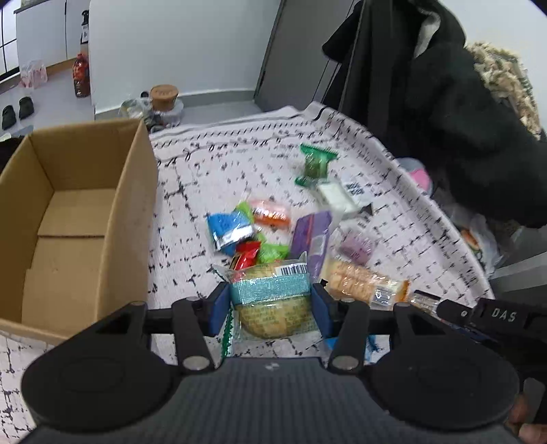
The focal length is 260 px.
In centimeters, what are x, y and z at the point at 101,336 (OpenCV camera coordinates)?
(-5.3, 3.4, 6.1)

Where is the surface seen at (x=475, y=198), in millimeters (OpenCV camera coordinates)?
(351, -49, 330)

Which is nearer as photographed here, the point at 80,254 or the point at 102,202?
the point at 80,254

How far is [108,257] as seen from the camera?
5.21 inches

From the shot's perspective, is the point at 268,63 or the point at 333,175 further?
the point at 268,63

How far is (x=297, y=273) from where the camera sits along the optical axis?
5.50 inches

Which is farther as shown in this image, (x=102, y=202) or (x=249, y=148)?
(x=249, y=148)

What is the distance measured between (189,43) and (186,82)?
0.22 metres

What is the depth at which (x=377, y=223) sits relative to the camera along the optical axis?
329 mm

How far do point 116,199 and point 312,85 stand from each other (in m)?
1.12

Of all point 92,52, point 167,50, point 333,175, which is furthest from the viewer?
point 167,50

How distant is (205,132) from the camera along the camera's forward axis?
1.159 feet

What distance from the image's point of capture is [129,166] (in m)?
0.17

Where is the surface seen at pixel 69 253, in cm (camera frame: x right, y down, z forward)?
(-21.3, 2.8, 20.7)

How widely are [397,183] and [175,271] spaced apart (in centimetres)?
33.1

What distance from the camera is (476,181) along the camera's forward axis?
0.31 m

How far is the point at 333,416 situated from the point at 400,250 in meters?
0.31

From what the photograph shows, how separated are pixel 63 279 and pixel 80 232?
5.8 cm

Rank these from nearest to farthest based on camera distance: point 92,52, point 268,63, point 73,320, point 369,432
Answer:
point 369,432 < point 73,320 < point 92,52 < point 268,63

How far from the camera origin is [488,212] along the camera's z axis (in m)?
0.33

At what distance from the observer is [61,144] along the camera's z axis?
19.3 cm

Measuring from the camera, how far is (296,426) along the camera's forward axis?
0.04 m

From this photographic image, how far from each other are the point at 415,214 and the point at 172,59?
1235 millimetres
